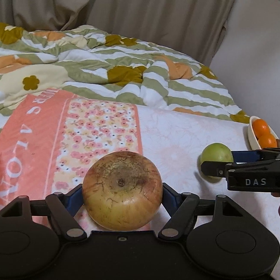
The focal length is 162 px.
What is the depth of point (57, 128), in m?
0.203
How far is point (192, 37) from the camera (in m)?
1.049
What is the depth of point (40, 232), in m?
0.056
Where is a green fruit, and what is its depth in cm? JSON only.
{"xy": [216, 156], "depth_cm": 18.8}
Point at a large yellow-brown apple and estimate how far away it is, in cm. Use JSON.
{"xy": [121, 190], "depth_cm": 11.5}
